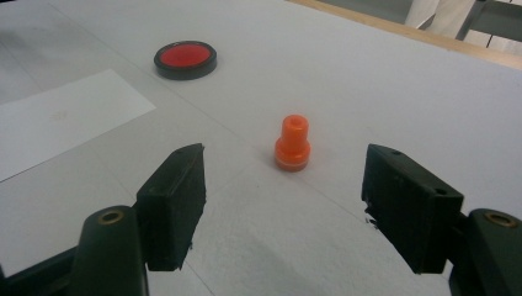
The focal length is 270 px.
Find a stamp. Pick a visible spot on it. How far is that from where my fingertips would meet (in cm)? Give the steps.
Where the fingertips would meet: pixel (281, 163), depth ≈ 11.2 cm
Stamp: pixel (292, 142), depth ≈ 18.5 cm
Forward = object depth − fingertip depth = 18.5 − 11.2 = 7.3 cm
Right of the fingertips ≈ 1.3 cm
Down from the fingertips ≈ -1.0 cm
Straight-line distance = √(forward² + right² + down²) = √(7.3² + 1.3² + (-1.0)²) = 7.5 cm
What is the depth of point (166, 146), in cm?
21.8
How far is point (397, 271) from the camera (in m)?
0.151
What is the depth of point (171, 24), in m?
0.395
